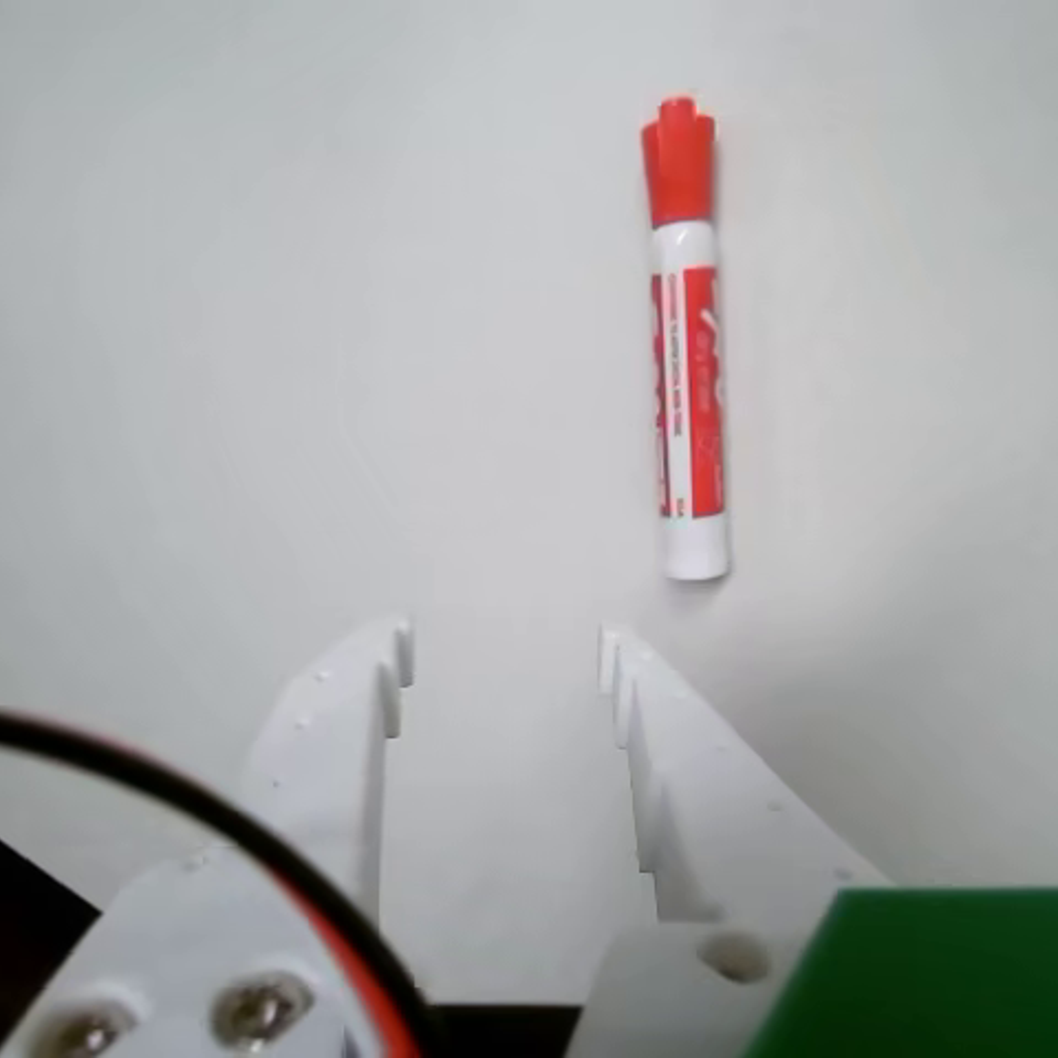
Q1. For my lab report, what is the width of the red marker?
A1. 1.6 cm

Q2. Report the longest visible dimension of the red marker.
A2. 11.7 cm

